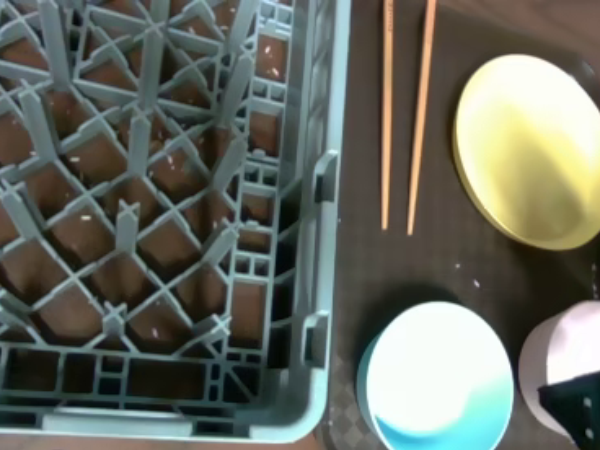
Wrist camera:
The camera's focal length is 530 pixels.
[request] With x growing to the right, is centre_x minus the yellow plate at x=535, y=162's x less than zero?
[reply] yes
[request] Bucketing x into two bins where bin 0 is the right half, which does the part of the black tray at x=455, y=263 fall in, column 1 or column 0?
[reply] column 0
